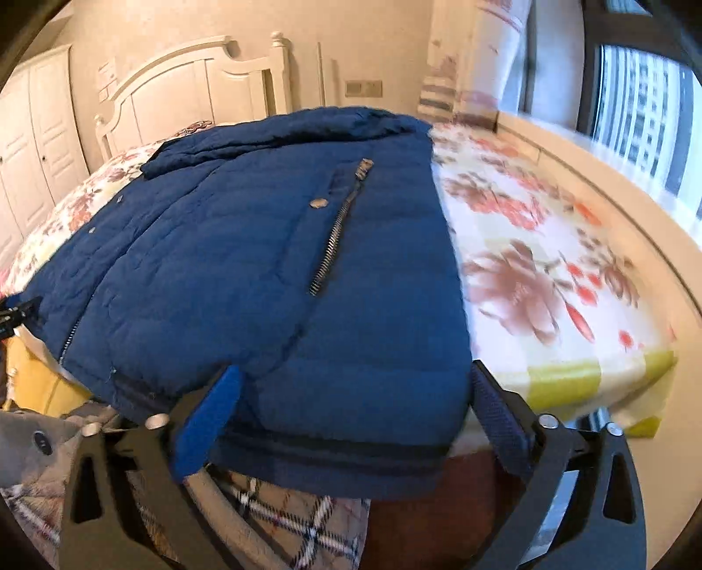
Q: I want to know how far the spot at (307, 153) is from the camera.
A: ~0.276 metres.
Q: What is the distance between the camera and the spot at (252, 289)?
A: ~0.129 metres.
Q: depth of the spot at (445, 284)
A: ~0.132 metres.
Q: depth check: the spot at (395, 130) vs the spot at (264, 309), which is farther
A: The spot at (395, 130).
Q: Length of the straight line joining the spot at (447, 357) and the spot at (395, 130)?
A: ~0.316 metres.
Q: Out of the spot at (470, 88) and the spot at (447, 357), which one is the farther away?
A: The spot at (470, 88).
